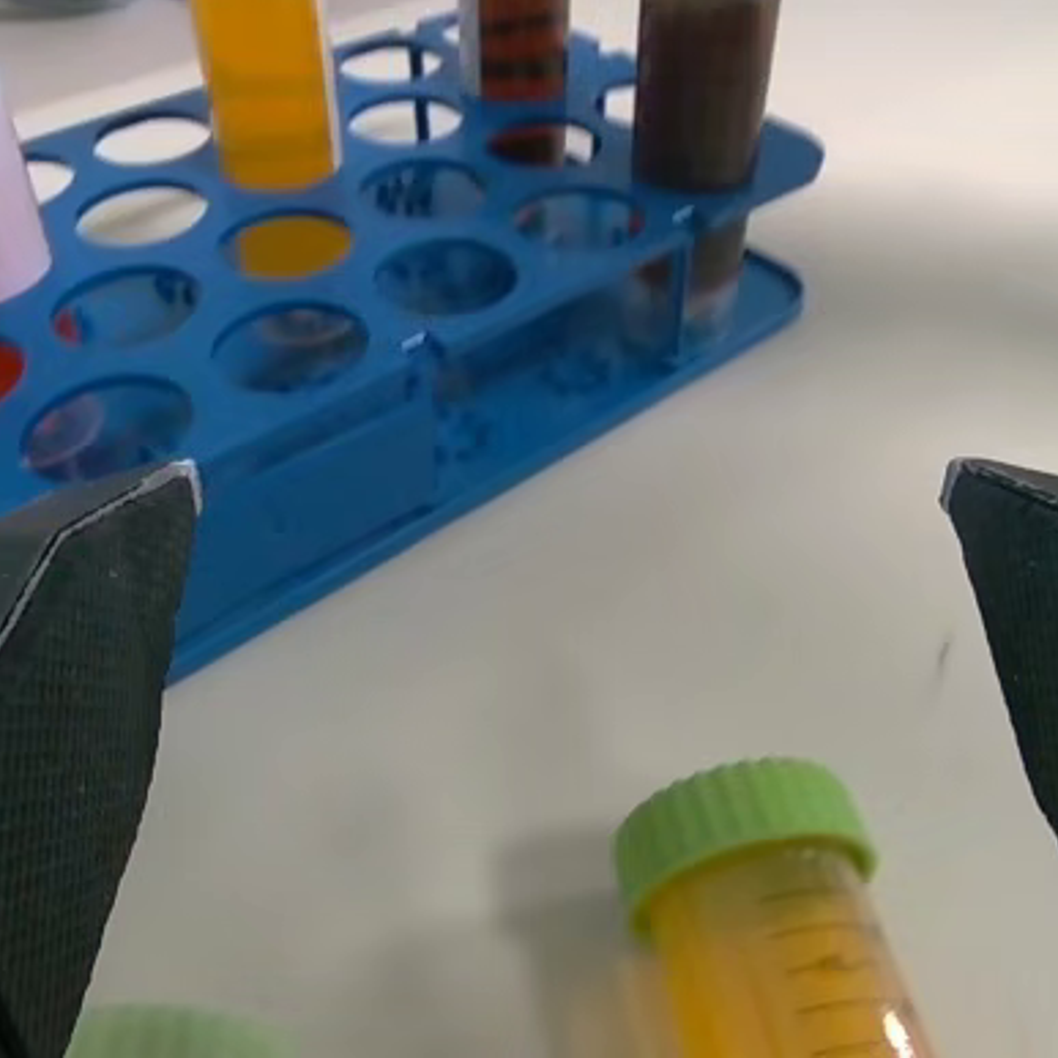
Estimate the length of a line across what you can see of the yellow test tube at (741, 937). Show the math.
True span ≈ 2.8 cm
Opposite edges: (661, 961), (868, 899)
Apparent span = √((868 − 661)² + (961 − 899)²) = 216 px
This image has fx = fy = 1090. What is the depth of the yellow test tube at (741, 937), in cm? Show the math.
Distance = focal length × true span / apparent span = 1090 × 2.8 / 216 = 14.1 cm
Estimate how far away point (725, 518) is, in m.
0.220
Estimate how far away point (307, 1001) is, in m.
0.148
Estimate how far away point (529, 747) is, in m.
0.179
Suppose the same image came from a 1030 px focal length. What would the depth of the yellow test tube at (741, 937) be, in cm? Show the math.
Distance = focal length × true span / apparent span = 1030 × 2.8 / 216 = 13.4 cm
